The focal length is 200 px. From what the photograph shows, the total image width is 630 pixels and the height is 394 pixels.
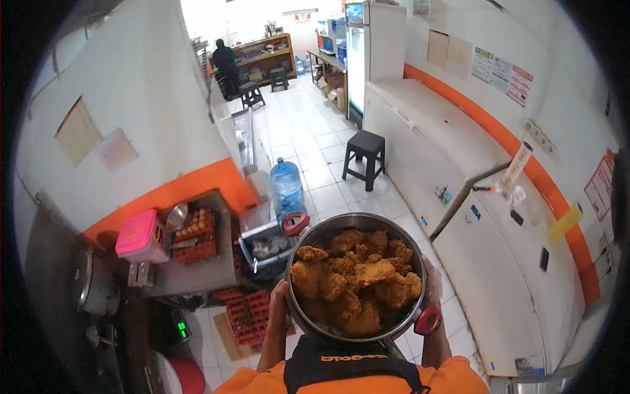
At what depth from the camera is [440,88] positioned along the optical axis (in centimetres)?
155.4

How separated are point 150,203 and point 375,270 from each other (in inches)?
50.35

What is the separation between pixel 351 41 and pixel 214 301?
2.926 m

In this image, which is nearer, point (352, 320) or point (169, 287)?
point (352, 320)

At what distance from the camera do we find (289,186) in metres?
1.821

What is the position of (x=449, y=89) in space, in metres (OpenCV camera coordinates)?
(1.243, -1.061, 1.445)

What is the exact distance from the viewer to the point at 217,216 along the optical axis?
113.8cm

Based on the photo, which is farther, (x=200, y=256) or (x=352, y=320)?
(x=200, y=256)

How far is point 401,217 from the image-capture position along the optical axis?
1783 millimetres

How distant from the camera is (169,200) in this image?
3.157ft

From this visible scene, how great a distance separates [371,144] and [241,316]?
1728mm

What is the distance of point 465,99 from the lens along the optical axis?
50.26 inches

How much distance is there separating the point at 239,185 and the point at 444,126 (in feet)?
5.098

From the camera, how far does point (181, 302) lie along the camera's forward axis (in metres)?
1.155

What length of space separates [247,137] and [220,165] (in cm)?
43.8

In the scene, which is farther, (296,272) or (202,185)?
(202,185)

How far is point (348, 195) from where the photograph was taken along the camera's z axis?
2.050 m

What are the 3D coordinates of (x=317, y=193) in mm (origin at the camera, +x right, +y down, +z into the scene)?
(-37, -46, 2081)

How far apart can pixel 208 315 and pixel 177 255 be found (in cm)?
64.2

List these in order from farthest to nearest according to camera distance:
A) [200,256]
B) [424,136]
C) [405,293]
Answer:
[424,136] > [200,256] > [405,293]

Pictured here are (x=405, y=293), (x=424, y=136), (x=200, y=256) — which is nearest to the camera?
(x=405, y=293)

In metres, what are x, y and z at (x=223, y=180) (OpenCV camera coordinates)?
(-0.571, -0.101, 1.077)

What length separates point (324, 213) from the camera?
1.842 meters
